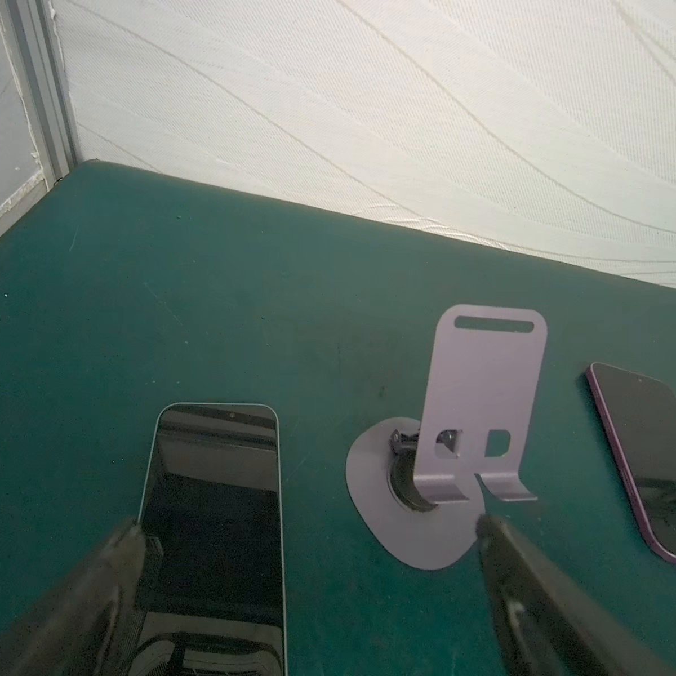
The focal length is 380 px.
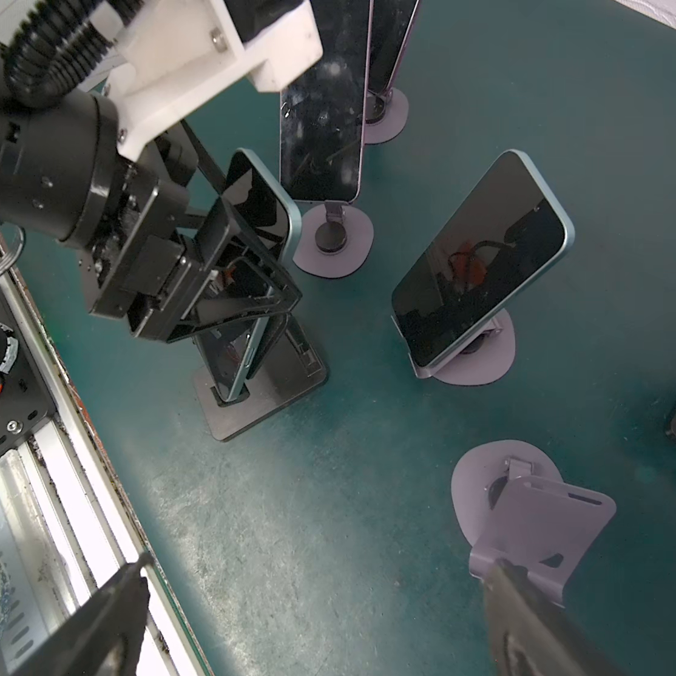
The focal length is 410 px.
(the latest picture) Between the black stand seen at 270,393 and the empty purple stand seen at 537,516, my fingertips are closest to the empty purple stand.
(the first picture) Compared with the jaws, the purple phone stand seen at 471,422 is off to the right.
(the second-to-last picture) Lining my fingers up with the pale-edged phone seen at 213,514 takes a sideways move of 0.048 metres left.
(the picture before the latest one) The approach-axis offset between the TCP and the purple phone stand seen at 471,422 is 0.077 metres.
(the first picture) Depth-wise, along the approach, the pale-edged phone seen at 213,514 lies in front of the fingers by 0.075 metres.
